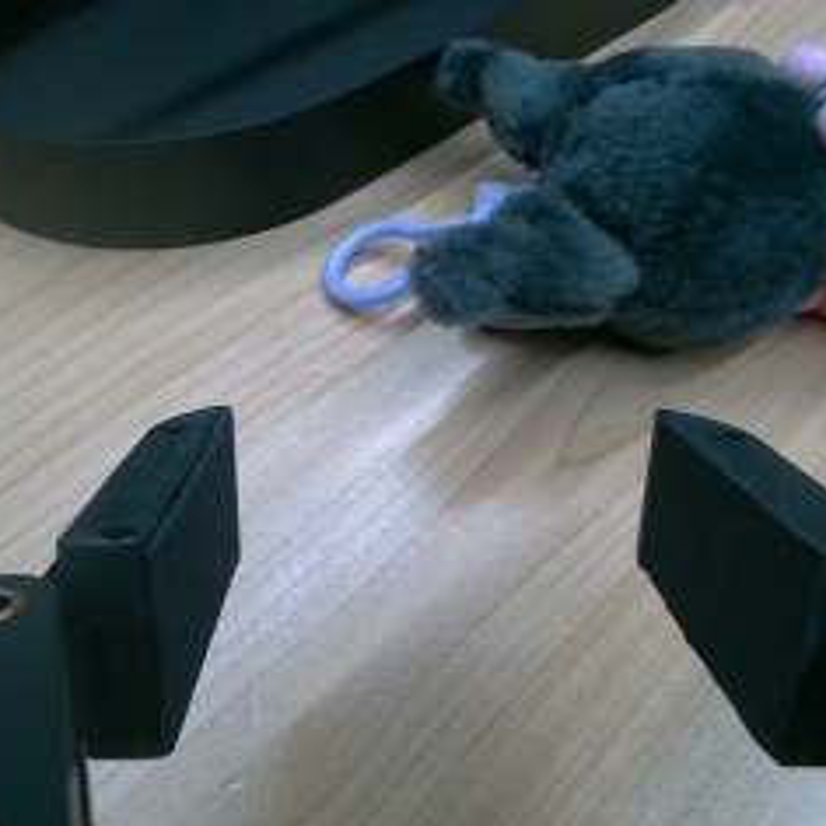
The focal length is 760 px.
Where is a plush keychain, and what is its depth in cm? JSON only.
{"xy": [747, 197], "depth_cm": 13.8}
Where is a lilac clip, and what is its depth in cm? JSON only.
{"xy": [379, 292], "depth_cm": 17.3}
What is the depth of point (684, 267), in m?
0.141
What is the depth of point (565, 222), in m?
0.142
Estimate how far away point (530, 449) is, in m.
0.155
